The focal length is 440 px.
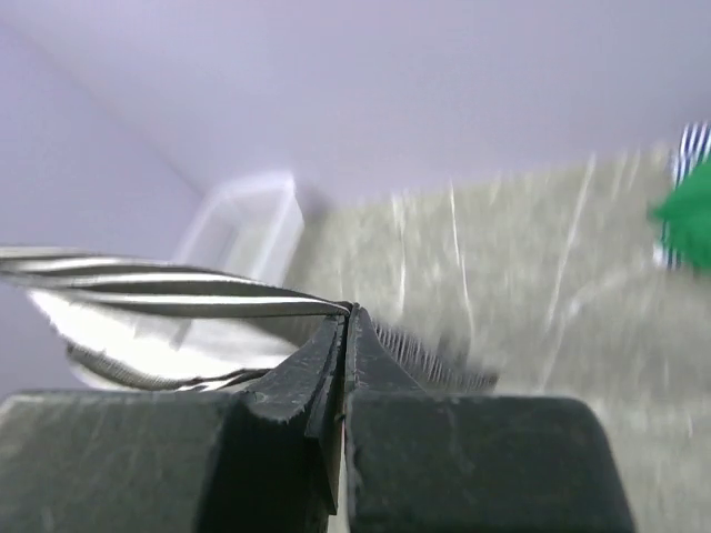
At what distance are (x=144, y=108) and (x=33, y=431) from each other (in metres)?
0.950

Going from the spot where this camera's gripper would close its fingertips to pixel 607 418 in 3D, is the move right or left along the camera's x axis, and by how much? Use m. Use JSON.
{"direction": "right", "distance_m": 0.287}

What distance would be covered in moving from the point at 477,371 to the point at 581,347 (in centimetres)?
13.8

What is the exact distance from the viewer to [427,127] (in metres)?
0.729

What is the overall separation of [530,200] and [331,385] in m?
0.706

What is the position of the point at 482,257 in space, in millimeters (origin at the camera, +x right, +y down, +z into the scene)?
(190, -12, 705)

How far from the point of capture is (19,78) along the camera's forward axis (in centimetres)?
74.2

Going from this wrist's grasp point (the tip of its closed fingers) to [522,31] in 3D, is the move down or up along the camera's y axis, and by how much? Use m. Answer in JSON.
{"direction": "up", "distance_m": 0.323}

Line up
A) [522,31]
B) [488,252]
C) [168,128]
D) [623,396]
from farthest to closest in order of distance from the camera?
[168,128], [488,252], [522,31], [623,396]

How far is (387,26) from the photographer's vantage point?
59.7 centimetres

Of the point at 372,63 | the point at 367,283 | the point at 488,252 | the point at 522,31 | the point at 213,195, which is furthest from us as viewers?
the point at 213,195

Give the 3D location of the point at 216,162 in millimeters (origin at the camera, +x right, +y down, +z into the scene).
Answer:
(-318, -218, 933)

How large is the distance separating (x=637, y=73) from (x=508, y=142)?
0.198 m

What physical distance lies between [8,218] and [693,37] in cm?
102.6

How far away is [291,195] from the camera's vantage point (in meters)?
0.893

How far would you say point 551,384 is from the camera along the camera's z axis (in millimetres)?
551

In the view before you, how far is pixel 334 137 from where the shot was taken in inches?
31.23

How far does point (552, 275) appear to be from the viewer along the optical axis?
0.631 m

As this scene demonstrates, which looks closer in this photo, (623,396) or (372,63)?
(623,396)

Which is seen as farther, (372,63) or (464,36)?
(372,63)

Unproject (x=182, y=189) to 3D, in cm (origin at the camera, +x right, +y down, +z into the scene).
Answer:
(-42.3, -17.4, 101.3)

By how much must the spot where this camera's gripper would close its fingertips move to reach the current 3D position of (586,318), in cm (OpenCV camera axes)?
(29.9, 5.3, 42.6)

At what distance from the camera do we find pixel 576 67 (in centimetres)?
59.1

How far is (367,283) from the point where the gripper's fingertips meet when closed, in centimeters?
63.9

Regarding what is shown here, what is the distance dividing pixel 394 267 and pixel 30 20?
734mm

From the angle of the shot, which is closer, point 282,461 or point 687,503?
point 282,461

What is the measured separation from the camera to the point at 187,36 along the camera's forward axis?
0.676 meters
